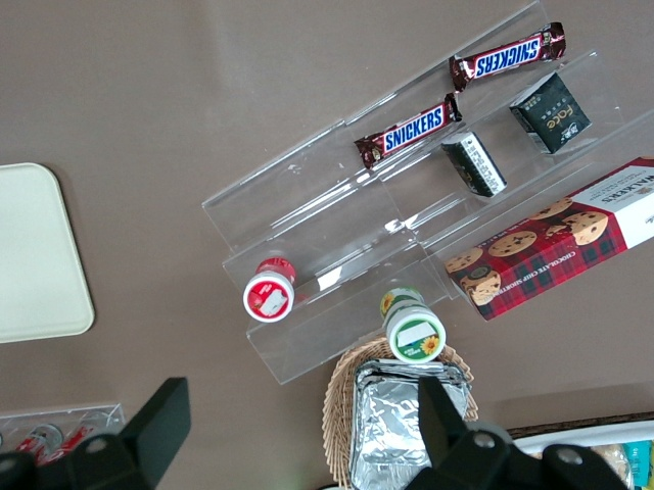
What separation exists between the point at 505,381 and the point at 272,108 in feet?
1.757

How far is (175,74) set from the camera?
0.524 m

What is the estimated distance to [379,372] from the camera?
1.809ft

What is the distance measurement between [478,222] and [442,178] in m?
0.079

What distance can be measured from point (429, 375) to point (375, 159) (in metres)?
0.313

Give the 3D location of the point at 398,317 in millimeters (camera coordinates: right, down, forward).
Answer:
(57, 67, 357)

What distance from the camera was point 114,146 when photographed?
0.541 m

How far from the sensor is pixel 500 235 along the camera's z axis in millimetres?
491

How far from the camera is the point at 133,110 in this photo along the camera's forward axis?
0.532 metres

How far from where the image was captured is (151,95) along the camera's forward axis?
52.8 cm

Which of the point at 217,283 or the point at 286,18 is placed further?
the point at 217,283

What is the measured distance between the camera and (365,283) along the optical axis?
1.711ft

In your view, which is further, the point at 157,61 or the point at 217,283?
the point at 217,283

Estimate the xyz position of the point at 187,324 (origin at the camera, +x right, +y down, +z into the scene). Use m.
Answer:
(-0.217, 0.123, 0.605)

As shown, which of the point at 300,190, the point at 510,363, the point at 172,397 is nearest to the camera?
the point at 172,397

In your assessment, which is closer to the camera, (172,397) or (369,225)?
(172,397)

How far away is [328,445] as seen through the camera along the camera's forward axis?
591mm

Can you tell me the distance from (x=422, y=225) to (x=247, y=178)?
0.827 feet

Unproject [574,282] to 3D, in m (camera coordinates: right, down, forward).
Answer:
(0.351, 0.059, 0.593)

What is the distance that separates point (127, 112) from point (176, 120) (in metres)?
0.063

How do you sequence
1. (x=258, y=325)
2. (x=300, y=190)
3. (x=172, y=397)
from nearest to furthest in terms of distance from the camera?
(x=172, y=397), (x=258, y=325), (x=300, y=190)

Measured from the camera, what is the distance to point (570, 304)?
604 mm

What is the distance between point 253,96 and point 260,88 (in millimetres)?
13
